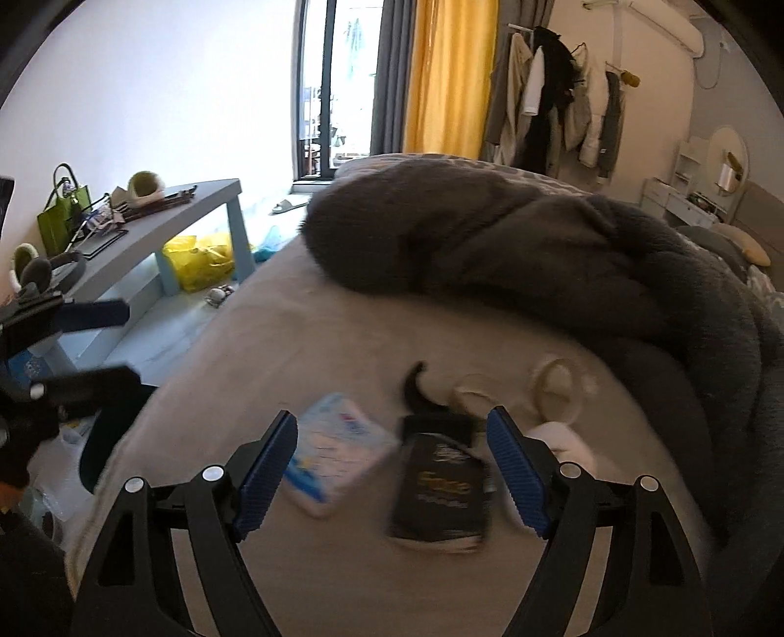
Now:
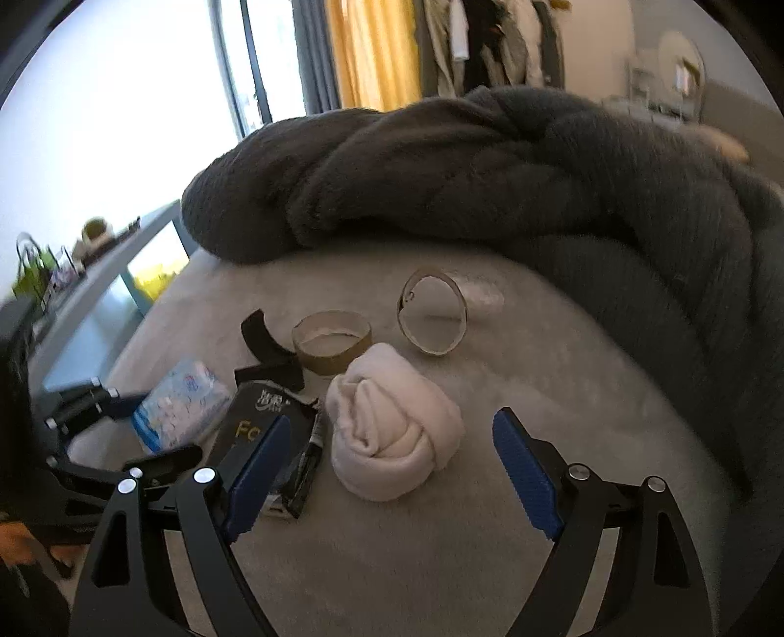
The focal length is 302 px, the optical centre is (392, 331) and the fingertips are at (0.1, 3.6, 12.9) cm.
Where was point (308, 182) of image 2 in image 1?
[468, 242]
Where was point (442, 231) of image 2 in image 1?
[551, 315]
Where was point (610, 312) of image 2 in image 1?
[656, 409]
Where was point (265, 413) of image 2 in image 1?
[444, 464]
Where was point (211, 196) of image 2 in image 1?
[359, 217]
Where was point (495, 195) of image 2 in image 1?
[599, 298]
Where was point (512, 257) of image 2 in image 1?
[591, 347]
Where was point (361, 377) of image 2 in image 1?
[561, 449]
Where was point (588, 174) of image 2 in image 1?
[668, 302]
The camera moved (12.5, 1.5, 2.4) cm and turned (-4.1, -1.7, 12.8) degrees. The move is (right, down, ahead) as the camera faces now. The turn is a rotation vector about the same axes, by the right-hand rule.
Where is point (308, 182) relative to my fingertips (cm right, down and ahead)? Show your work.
Same point in image 1: (468, 242)
Lens distortion: too large to triangulate
Depth by eye ≈ 22.8 cm
Right of the camera ≈ -7.2 cm
Down from the camera ≈ -12.7 cm
Offset = (right, down, depth) − fingertips = (-7.2, -12.7, 22.8) − (0.1, 3.6, 12.9) = (-7.3, -16.3, 9.9) cm
Would the fingertips close on that exact spot? no
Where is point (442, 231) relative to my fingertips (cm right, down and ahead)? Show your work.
Same point in image 1: (551, 315)
Lens distortion: too large to triangulate
Depth by eye ≈ 26.0 cm
Right of the camera ≈ 4.5 cm
Down from the camera ≈ -9.1 cm
Offset = (right, down, depth) − fingertips = (4.5, -9.1, 26.0) − (0.1, 3.6, 12.9) = (4.4, -12.7, 13.1) cm
Would the fingertips close on that exact spot? no
